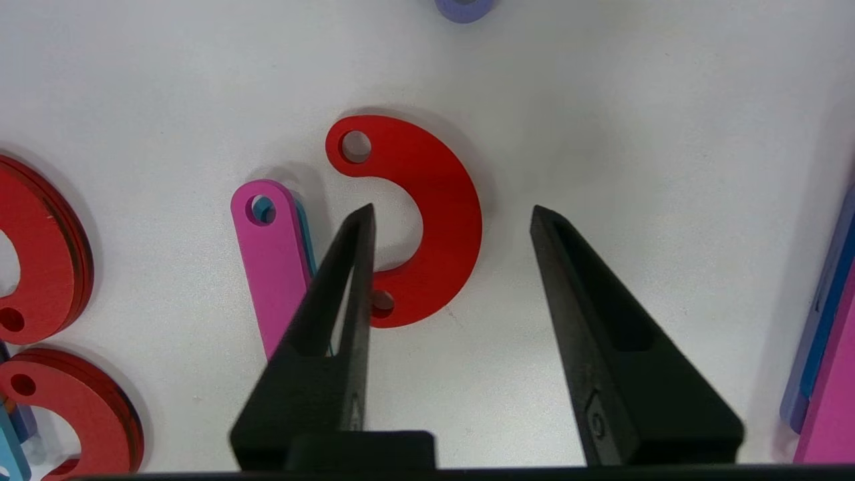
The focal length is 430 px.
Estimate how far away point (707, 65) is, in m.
0.12
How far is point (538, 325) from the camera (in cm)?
14.4
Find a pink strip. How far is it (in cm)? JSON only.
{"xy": [268, 241], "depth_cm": 13.4}
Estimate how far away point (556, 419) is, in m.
0.15
